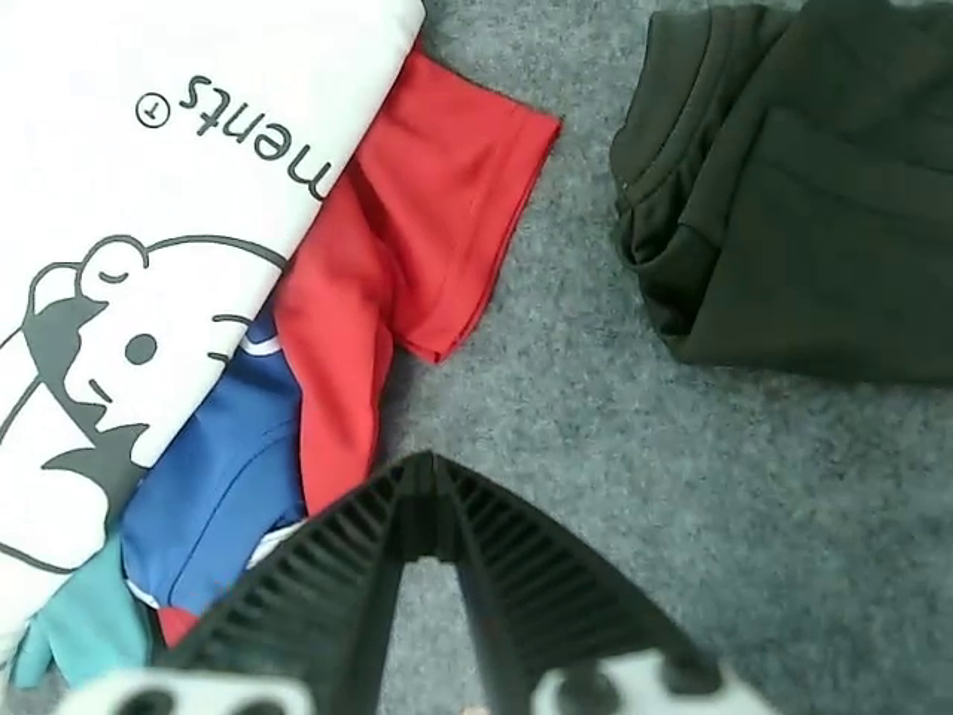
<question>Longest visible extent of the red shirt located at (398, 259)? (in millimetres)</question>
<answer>142 mm.</answer>
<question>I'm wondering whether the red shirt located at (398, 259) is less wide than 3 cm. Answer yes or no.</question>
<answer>No.</answer>
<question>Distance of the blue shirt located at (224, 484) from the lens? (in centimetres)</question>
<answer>22.7 cm.</answer>
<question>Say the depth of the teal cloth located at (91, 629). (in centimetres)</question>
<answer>25.5 cm.</answer>
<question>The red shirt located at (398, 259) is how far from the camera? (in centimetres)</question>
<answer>24.6 cm.</answer>
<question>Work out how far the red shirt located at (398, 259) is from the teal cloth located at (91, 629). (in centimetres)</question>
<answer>18.1 cm.</answer>
